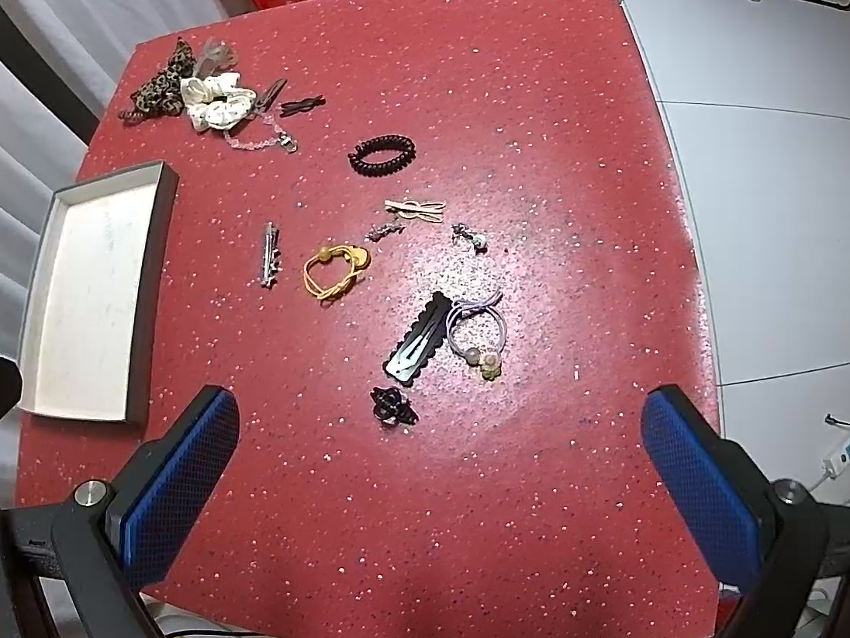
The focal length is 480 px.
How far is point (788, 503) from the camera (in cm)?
6.0
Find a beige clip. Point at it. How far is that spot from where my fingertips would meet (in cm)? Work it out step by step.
Where the fingertips would meet: pixel (440, 385), depth ≈ 12.9 cm
Beige clip: pixel (417, 210), depth ≈ 43.5 cm
Forward = object depth - fingertip depth = 43.5 - 12.9 = 30.6 cm
Right of the fingertips ≈ -1.9 cm
Down from the fingertips ≈ -7.6 cm
Total distance = √(forward² + right² + down²) = √(30.6² + (-1.9)² + (-7.6)²) = 31.6 cm
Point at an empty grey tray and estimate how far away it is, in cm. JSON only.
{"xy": [88, 300], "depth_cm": 44.1}
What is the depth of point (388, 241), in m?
0.428
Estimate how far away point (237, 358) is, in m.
0.399
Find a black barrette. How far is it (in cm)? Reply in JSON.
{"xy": [417, 339], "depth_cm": 38.2}
